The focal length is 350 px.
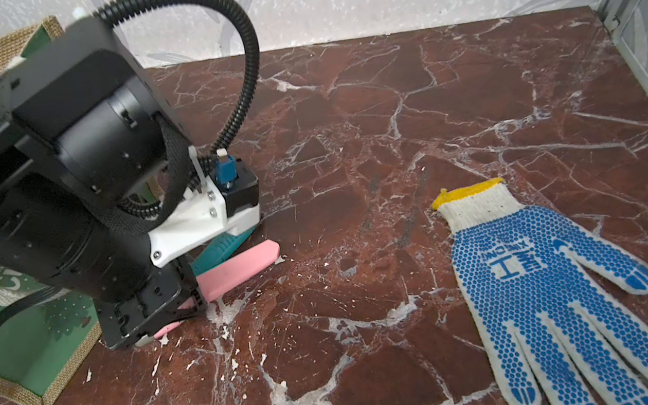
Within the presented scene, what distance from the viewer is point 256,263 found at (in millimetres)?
342

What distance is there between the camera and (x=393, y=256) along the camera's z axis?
1.202ft

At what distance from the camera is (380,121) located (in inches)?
19.21

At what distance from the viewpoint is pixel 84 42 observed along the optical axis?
0.487 ft

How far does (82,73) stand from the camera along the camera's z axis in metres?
0.145

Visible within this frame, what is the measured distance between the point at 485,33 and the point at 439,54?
2.95 inches

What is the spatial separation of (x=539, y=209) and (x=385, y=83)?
0.861ft

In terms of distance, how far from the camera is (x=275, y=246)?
354 mm

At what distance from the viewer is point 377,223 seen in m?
0.392

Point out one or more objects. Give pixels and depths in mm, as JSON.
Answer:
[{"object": "pink art knife", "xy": [238, 265], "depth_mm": 338}, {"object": "blue-dotted work glove", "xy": [543, 294], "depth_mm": 327}]

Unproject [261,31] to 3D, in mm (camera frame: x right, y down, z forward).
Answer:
(-117, -286, 639)

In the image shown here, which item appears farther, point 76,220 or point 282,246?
point 282,246

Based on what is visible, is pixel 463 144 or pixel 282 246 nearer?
pixel 282 246

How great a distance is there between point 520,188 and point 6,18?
0.904 metres

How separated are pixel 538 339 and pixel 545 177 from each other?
0.571ft

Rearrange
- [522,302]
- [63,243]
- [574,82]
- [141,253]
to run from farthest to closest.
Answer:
[574,82]
[522,302]
[141,253]
[63,243]

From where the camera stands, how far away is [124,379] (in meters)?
0.311

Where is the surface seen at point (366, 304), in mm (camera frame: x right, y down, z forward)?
(39, 92, 338)
